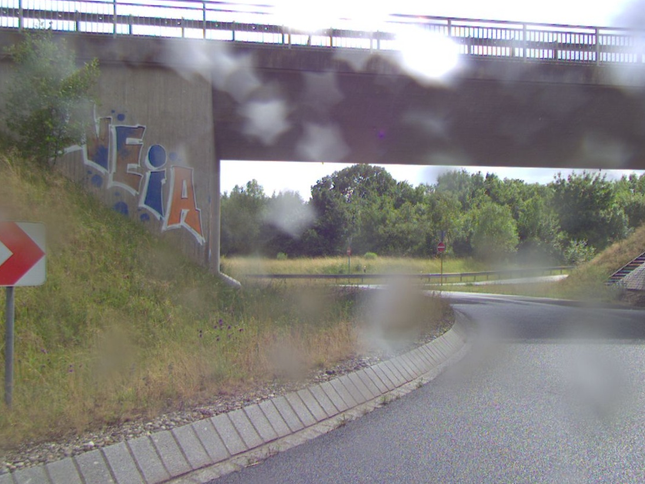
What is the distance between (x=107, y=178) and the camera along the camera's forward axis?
46.4 ft

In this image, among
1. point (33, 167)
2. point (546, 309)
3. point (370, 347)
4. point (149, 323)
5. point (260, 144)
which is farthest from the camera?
point (260, 144)

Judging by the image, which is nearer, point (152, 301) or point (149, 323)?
point (149, 323)

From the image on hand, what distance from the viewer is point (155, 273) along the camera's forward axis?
10.3m

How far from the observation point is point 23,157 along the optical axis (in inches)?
447

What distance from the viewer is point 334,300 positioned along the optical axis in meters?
13.9

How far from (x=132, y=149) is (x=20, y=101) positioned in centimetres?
296

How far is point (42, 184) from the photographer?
1071cm

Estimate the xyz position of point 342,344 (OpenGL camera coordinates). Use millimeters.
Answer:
(250, -1254, -7302)

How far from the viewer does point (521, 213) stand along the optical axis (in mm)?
73107

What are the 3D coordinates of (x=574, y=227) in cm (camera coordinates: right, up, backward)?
(3155, 164, -7329)

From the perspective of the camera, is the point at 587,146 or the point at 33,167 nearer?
the point at 33,167

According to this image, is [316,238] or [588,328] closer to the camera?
[588,328]

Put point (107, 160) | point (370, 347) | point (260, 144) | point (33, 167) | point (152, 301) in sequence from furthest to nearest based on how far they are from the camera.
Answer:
point (260, 144) → point (107, 160) → point (33, 167) → point (152, 301) → point (370, 347)

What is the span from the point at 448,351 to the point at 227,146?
49.4ft

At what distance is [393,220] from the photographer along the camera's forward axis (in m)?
69.5

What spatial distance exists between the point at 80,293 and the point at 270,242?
71684mm

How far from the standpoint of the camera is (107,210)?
1197 cm

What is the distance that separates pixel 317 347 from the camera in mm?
7287

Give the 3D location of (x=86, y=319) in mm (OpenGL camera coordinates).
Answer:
(-3226, -1019, -7810)

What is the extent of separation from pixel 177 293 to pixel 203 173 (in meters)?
5.29

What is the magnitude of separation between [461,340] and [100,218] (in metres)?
7.05

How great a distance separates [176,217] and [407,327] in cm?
735
